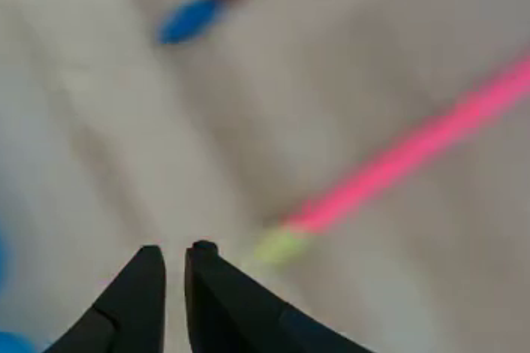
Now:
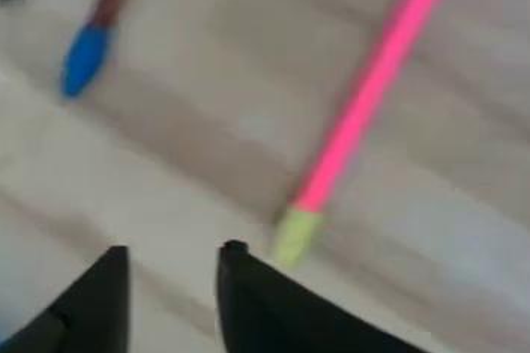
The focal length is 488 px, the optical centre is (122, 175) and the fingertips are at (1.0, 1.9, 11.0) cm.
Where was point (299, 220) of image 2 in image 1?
[286, 236]
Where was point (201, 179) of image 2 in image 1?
[228, 165]
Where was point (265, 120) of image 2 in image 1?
[303, 142]
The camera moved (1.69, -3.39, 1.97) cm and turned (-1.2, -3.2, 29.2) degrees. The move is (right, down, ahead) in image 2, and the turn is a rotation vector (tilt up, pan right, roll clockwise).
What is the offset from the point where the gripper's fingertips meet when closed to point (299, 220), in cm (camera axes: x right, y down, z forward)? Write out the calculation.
Match in image 1: (286, 236)
Lens distortion: small
Corrected for the turn = (286, 236) rotated by (1.2, 3.2, -29.2) degrees = (322, 131)
Disparity in y = 131 - 220 = -89 px
Pixels from centre = 131 - 175 = -44 px
Depth = (focal length * move down - pixels from centre * move ahead) / disparity = (488 * (-3.39) - (-44) * 1.97) / (-89) = (-1654.32 - (-86.68)) / (-89) = -1567.64 / (-89) = 17.6 cm
Right of the camera = (x - centre x) * depth / focal length = (299 - 122) * 17.6 / 488 = 6.4 cm
Down from the camera = (y - centre y) * depth / focal length = (220 - 175) * 17.6 / 488 = 1.6 cm
From the fingertips = (right, down, depth) - fingertips = (6.4, 1.6, 17.6) - (1.0, 1.9, 11.0) = (5.4, -0.3, 6.6) cm
Between the fingers? no
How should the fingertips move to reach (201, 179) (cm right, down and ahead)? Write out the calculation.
Match in image 1: (228, 165)
Lens distortion: small
Corrected for the turn = (228, 165) rotated by (1.2, 3.2, -29.2) degrees = (235, 97)
Disparity in y = 97 - 179 = -82 px
Pixels from centre = 97 - 175 = -78 px
Depth = (focal length * move down - pixels from centre * move ahead) / disparity = (488 * (-3.39) - (-78) * 1.97) / (-82) = (-1654.32 - (-153.66)) / (-82) = -1500.66 / (-82) = 18.3 cm
Right of the camera = (x - centre x) * depth / focal length = (201 - 122) * 18.3 / 488 = 3.0 cm
Down from the camera = (y - centre y) * depth / focal length = (179 - 175) * 18.3 / 488 = 0.1 cm
From the fingertips = (right, down, depth) - fingertips = (3.0, 0.1, 18.3) - (1.0, 1.9, 11.0) = (2.0, -1.8, 7.3) cm
Between the fingers? no
